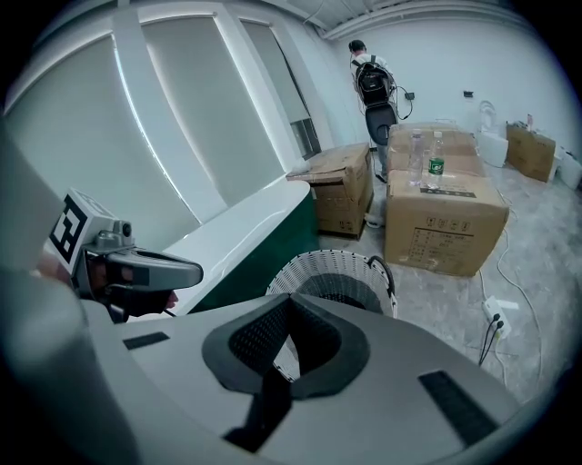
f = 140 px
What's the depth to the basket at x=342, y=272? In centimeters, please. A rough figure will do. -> 50 cm
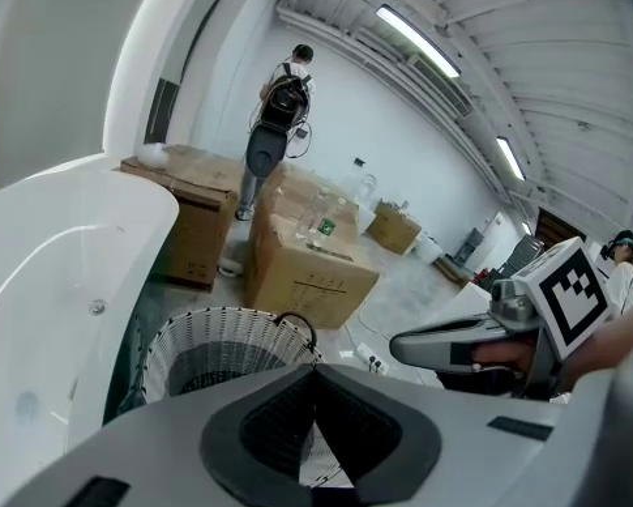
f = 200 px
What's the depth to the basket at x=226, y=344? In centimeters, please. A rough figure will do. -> 49 cm
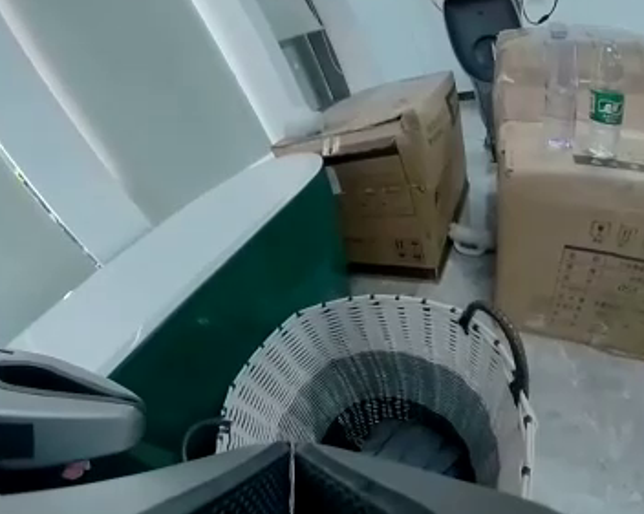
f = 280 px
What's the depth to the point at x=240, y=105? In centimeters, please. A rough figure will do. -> 123 cm
